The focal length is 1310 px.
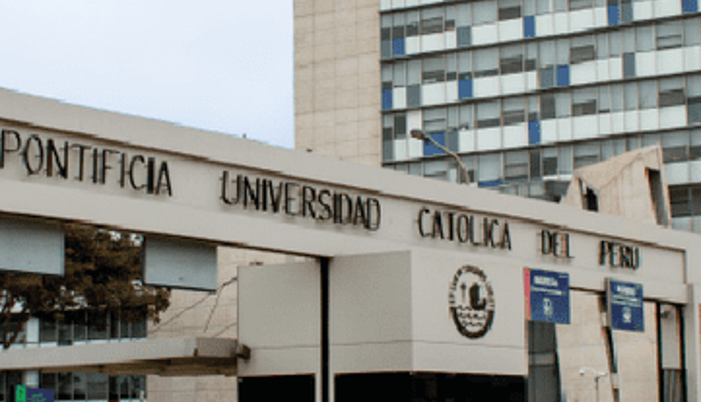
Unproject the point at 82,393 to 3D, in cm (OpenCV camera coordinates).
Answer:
(-1390, 997, 6768)

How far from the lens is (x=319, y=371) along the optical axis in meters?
20.5

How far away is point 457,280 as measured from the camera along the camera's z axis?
2080cm

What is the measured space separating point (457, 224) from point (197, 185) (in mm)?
5743

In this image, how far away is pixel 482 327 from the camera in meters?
21.2

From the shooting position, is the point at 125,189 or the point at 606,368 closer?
the point at 125,189

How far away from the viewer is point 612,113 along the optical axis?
72.1 metres

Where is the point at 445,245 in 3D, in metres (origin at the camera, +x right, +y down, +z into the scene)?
(1.61, 0.76, 22.36)

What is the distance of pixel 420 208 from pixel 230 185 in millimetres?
4210

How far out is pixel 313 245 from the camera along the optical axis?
2014 centimetres

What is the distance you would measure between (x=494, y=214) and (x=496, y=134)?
52.0m

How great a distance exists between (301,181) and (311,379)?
3.11m

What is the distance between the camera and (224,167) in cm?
1903

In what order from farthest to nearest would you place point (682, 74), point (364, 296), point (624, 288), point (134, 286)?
point (682, 74), point (134, 286), point (624, 288), point (364, 296)

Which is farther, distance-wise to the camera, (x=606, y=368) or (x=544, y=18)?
(x=544, y=18)

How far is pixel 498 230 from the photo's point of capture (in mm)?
23403

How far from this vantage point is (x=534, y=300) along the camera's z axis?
23558 mm

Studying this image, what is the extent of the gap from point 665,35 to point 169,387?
32567mm

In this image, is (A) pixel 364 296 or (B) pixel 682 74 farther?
(B) pixel 682 74

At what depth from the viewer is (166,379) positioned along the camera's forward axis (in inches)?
2355

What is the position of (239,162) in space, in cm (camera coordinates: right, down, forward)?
(-161, -57, 1912)

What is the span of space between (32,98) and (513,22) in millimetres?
60138

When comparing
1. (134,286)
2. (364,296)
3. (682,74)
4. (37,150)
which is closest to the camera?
(37,150)
